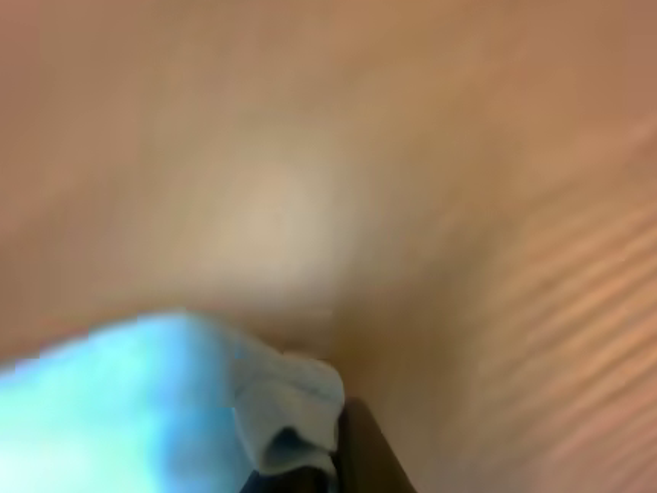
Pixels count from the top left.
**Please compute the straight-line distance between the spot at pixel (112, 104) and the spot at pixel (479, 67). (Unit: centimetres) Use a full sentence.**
The spot at pixel (112, 104) and the spot at pixel (479, 67) sit about 15.2 centimetres from each other.

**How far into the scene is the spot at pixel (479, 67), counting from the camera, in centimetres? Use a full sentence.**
In this image, the depth of the spot at pixel (479, 67) is roughly 20.3 centimetres.

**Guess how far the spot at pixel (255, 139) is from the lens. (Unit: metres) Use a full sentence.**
Looking through the camera, the spot at pixel (255, 139) is about 0.201 metres away.

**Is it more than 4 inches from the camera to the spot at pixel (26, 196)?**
Yes

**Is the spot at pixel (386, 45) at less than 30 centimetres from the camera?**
Yes

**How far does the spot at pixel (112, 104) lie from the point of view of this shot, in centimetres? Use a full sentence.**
The distance from the camera to the spot at pixel (112, 104) is 20.2 centimetres.

